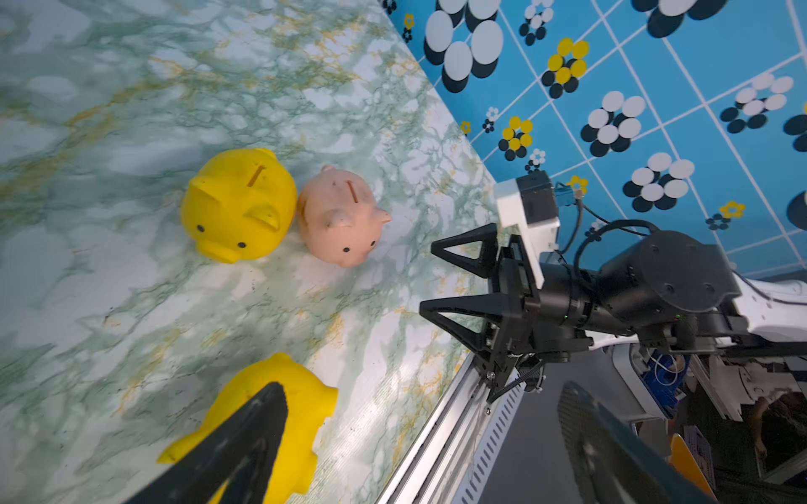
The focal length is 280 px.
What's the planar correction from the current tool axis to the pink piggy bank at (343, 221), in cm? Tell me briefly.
You'd move 8.1cm left and 3.7cm down.

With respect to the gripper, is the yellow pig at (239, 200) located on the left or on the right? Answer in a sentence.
Aligning the TCP with the yellow pig at (239, 200) requires a shift to the left.

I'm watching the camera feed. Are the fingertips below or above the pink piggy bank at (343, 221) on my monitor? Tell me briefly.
In the camera image, the fingertips are below the pink piggy bank at (343, 221).

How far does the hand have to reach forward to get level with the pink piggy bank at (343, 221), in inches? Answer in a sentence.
The approach depth from the fingertips to the pink piggy bank at (343, 221) is about 8.8in.

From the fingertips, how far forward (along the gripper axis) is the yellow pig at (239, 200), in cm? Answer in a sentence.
Along the tool axis, the yellow pig at (239, 200) sits beyond the tool tip by 19.3cm.

